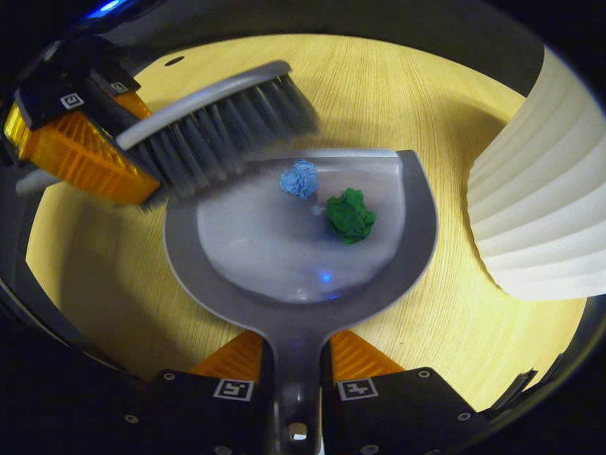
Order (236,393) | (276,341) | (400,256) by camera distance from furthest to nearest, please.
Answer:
(400,256), (276,341), (236,393)

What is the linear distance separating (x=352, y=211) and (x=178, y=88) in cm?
32.7

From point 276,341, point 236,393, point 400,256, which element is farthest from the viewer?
point 400,256

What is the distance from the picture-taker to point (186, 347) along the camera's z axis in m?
0.150

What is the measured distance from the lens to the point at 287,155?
0.172m

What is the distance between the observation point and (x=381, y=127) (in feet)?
0.654

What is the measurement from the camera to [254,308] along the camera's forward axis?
141 mm

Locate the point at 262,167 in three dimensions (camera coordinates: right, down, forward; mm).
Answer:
(-32, -55, 175)

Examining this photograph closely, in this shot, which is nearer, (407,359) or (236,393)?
(236,393)

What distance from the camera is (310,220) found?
17.1cm

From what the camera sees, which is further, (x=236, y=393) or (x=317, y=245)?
(x=317, y=245)

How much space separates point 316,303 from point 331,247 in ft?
0.157

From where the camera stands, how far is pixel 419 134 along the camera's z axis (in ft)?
0.648

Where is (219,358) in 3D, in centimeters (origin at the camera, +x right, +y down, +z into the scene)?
(-3.9, 7.3, 8.7)

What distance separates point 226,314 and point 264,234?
73 millimetres

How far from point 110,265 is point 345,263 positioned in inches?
9.20

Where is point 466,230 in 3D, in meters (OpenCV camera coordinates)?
(0.153, 0.004, 0.170)

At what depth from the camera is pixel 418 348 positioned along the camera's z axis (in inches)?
5.57

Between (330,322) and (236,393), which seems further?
(330,322)

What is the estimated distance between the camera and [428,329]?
0.146m

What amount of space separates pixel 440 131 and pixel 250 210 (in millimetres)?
227

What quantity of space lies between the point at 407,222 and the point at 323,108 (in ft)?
0.516

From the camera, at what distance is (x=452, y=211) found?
0.175m
